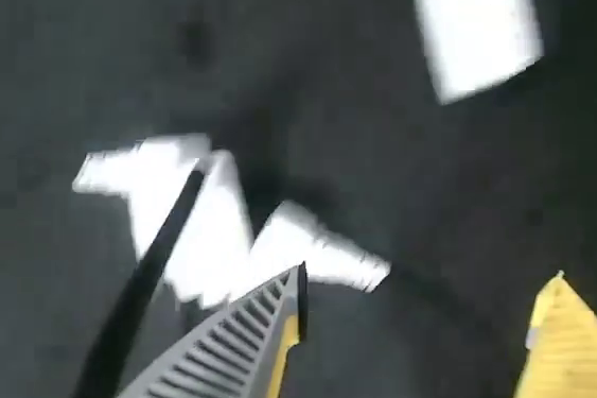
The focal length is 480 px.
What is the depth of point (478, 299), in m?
0.231
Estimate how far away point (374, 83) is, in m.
0.217
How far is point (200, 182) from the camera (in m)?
0.225
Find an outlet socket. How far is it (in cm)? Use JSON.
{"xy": [477, 28], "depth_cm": 19.2}
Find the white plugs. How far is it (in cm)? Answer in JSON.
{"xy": [223, 230], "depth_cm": 22.6}
